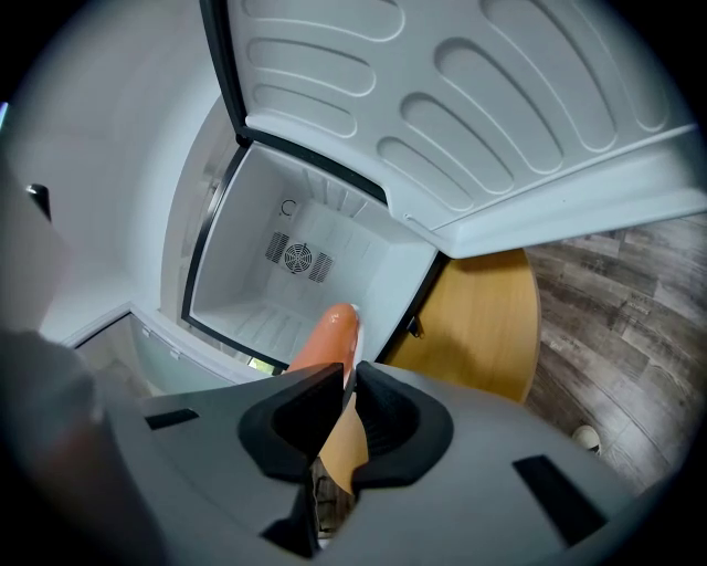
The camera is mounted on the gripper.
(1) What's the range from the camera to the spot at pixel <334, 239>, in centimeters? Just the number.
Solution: 47.8
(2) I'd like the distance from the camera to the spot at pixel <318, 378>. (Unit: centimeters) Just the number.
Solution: 8.1
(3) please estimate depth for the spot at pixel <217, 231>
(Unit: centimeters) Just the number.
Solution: 25.4
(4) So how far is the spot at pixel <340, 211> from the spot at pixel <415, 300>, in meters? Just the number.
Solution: 0.306
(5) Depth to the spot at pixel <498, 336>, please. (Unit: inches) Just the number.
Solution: 6.8
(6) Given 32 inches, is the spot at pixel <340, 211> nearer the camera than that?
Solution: yes
